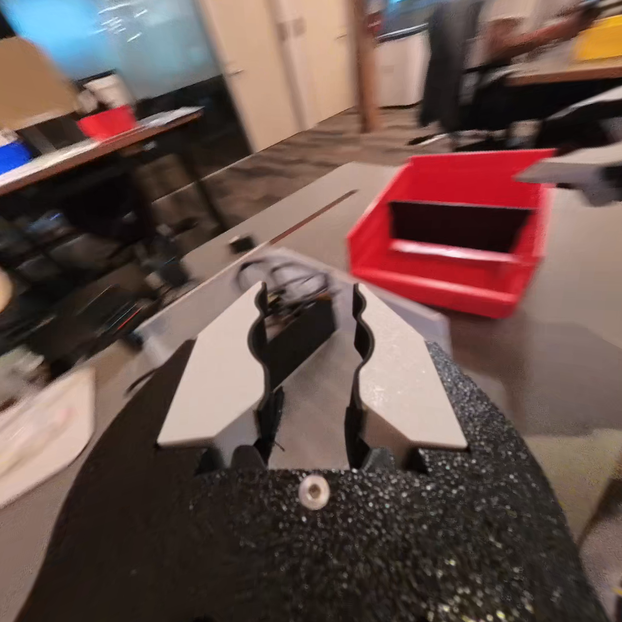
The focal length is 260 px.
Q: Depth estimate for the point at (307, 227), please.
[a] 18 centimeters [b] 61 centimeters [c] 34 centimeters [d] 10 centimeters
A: [b] 61 centimeters
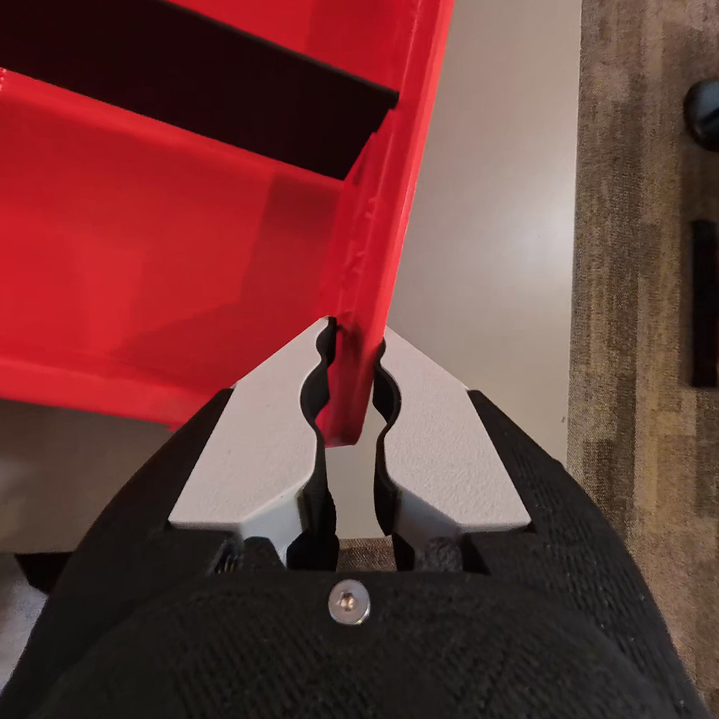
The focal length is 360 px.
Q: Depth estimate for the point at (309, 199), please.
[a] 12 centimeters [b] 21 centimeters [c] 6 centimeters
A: [b] 21 centimeters
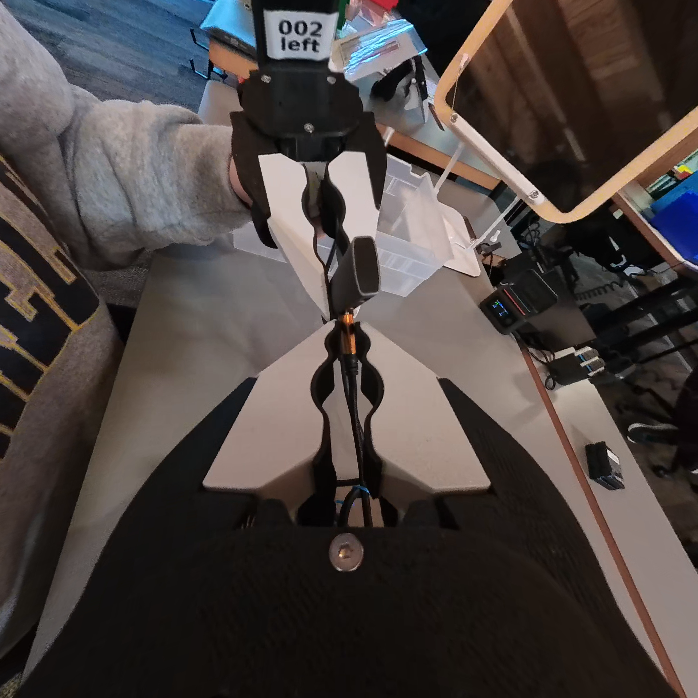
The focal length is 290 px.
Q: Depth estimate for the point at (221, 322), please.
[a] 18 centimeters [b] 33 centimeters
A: [b] 33 centimeters
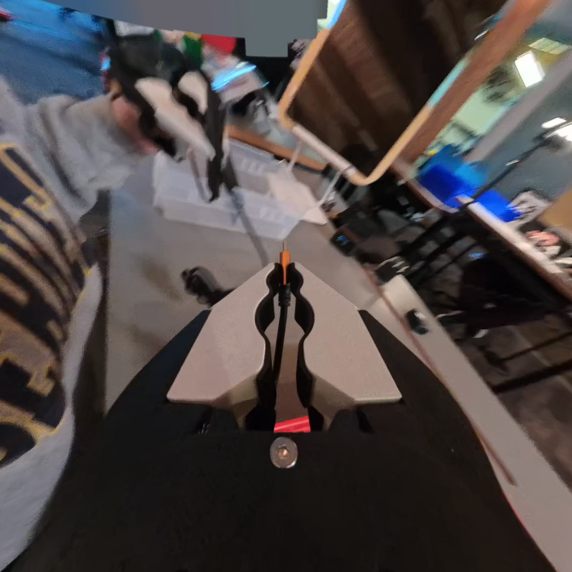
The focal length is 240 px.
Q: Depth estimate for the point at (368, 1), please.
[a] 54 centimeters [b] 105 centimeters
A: [a] 54 centimeters
